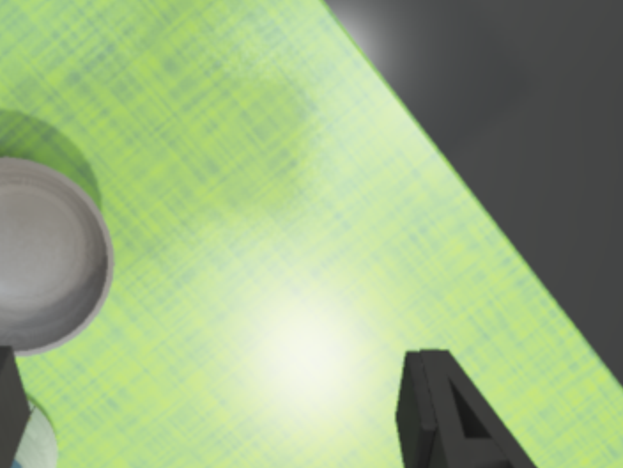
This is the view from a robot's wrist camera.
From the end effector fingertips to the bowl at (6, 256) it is 24.4 centimetres.
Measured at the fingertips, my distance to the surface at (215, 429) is 26.6 centimetres.
